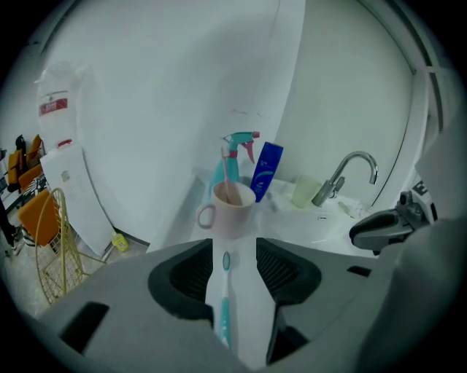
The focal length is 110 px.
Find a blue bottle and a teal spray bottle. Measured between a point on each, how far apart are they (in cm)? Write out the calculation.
Blue bottle: at (267, 171), depth ≈ 29.0 cm
Teal spray bottle: at (233, 156), depth ≈ 25.3 cm
Gap across the image ≈ 9.5 cm
Depth gap = 29.0 − 25.3 = 3.7 cm
Total distance = √(gap across the image² + depth gap²) = √(9.5² + 3.7²) = 10.2 cm
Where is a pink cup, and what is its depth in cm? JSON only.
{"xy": [232, 211], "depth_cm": 17.2}
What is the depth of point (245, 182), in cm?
36.7
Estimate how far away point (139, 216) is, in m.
0.523
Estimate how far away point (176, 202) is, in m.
0.235
